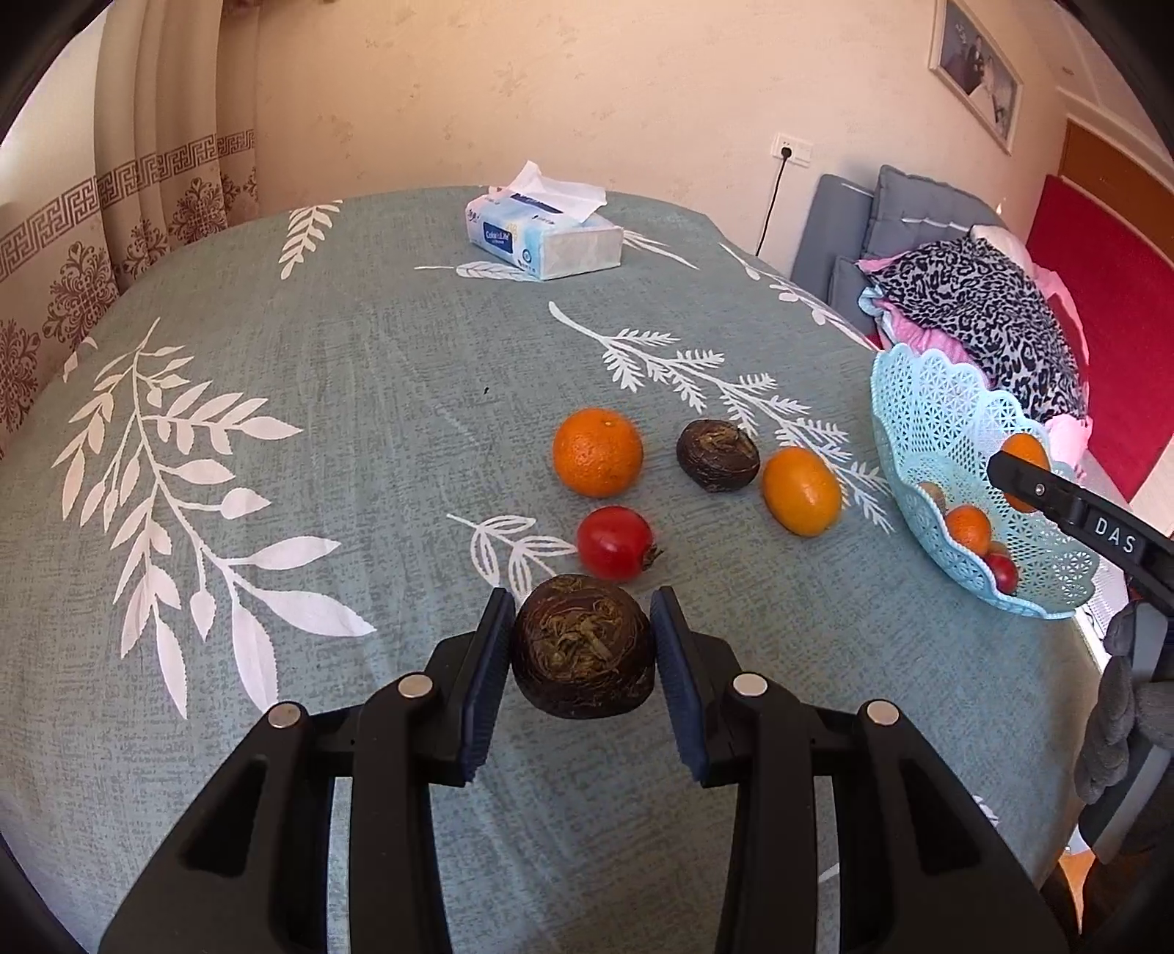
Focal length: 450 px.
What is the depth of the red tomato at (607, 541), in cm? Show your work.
Actual size ≈ 2.8 cm
Opposite edges: (576, 533), (650, 552)
Size in the image = √((650 − 576)² + (552 − 533)²) = 76 px
Depth = focal length × actual size / size in the image = 450 × 2.8 / 76 = 16.6 cm
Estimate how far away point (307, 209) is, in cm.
37.5
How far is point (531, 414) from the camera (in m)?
0.232
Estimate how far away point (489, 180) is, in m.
0.930
